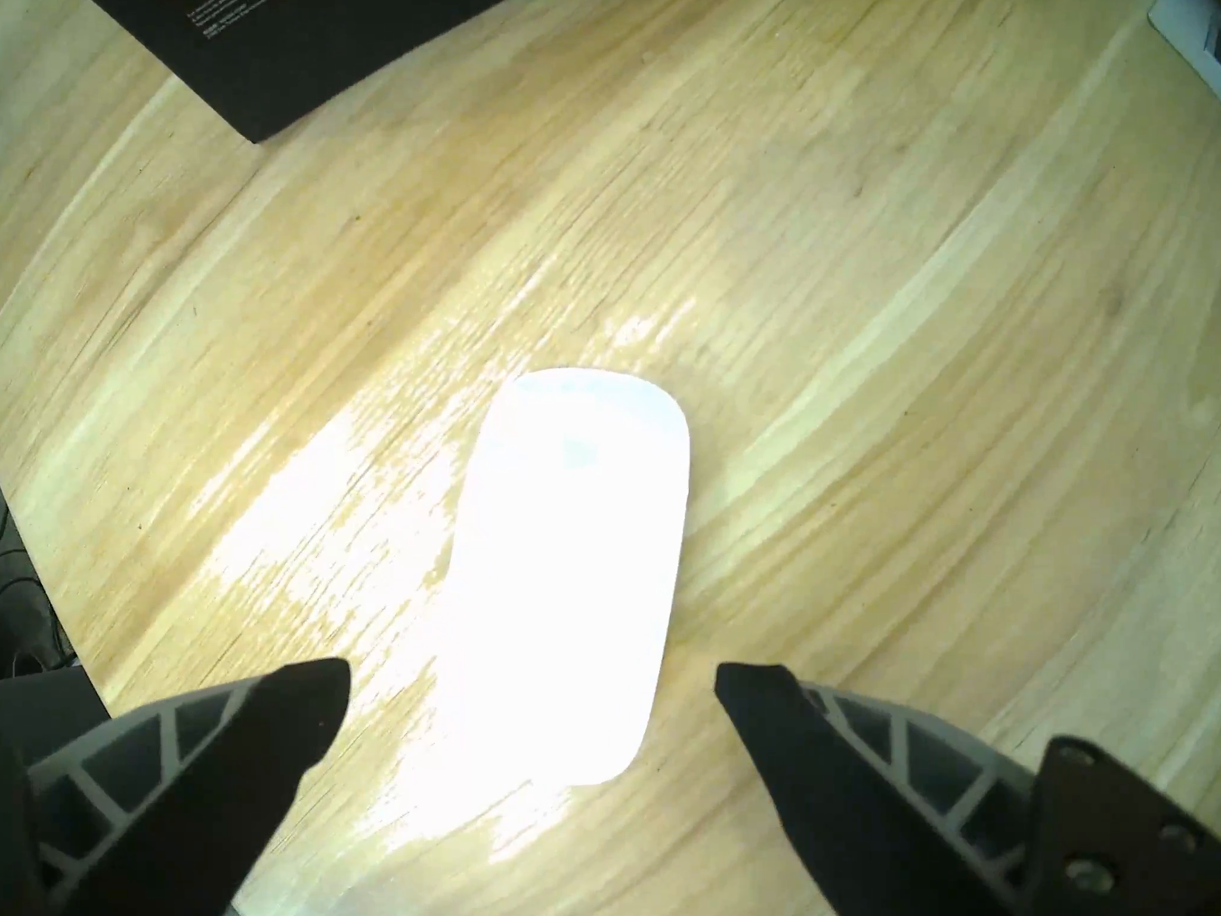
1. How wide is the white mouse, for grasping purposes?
2.4 inches
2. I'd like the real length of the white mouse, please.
4.5 inches
